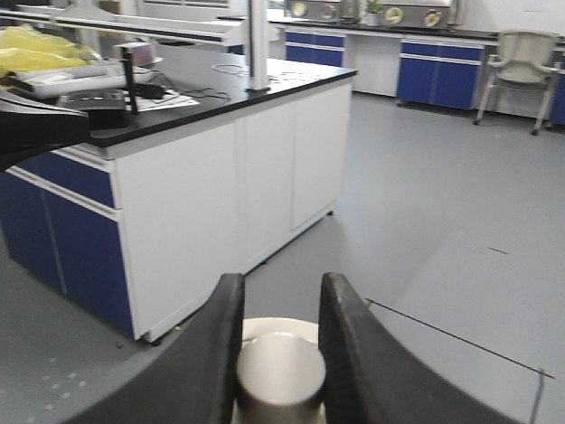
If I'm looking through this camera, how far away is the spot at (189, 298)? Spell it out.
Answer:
One hundred sixty-five centimetres.
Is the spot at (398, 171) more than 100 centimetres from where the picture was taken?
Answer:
Yes.
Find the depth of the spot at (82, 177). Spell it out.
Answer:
One hundred thirty centimetres.
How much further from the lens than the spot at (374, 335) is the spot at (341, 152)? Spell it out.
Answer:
Two hundred twenty-five centimetres.
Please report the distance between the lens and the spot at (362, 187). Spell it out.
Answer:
Two hundred eighty-four centimetres.
